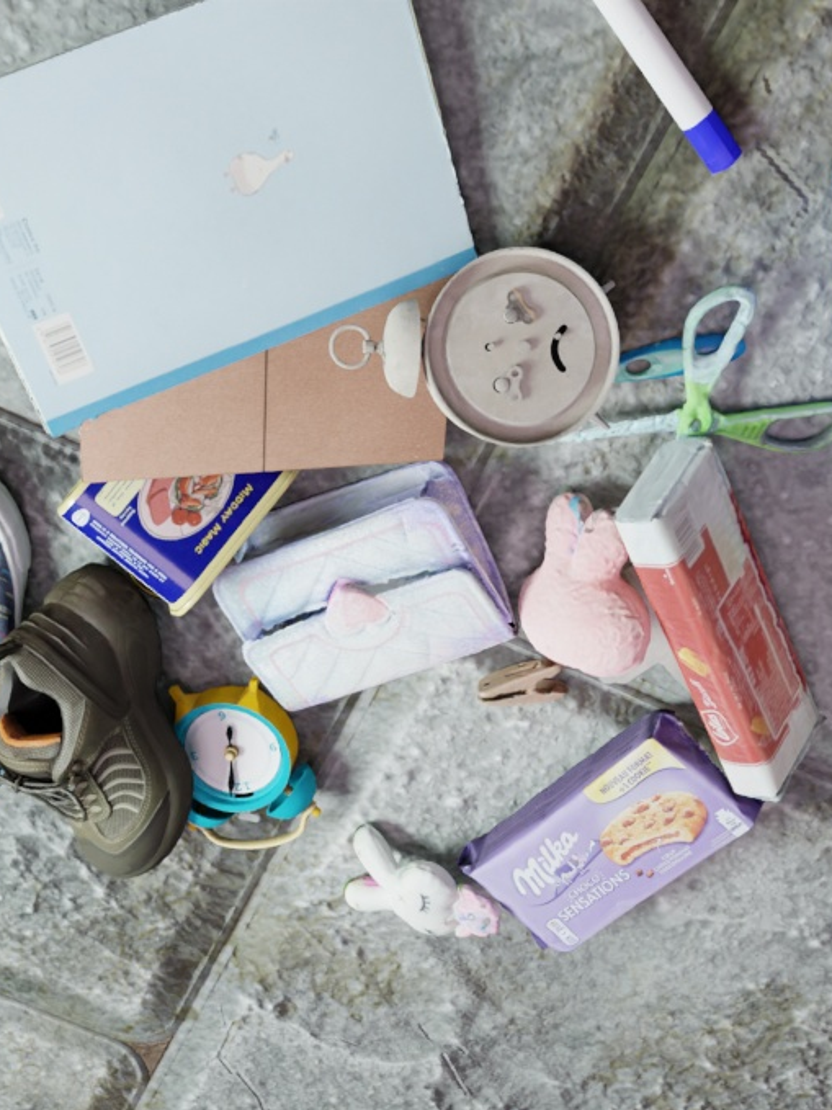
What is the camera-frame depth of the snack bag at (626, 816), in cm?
99.5
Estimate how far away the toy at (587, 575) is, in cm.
88.3
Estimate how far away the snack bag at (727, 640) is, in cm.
87.9
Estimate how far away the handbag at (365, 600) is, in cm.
91.8
